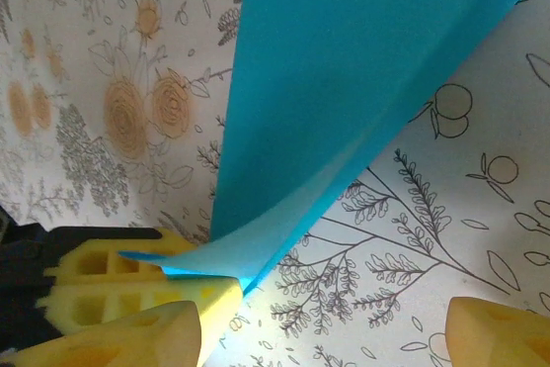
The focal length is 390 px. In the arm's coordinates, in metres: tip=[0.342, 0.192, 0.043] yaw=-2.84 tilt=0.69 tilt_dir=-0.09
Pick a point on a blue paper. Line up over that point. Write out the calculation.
Blue paper: pixel (360, 22)
Where the gripper would land: (384, 271)
Offset right in the picture ≈ -0.006 m
Offset up in the picture ≈ 0.072 m
Picture right, in the arm's axes = (cos(yaw), sin(yaw)) = (cos(-2.84), sin(-2.84)) = (-0.955, -0.297)
Picture up, in the arm's axes = (-sin(yaw), cos(yaw)) = (0.297, -0.955)
Move = offset right × picture right + offset up × picture up = -0.006 × (-0.955, -0.297) + 0.072 × (0.297, -0.955) = (0.027, -0.067) m
Target = tip + move = (0.342, 0.192) + (0.027, -0.067) = (0.369, 0.125) m
Distance to move = √(0.027² + (-0.067)²) = 0.072 m
Already lined up (within 0.02 m)? 0.072 ≥ 0.02, so no
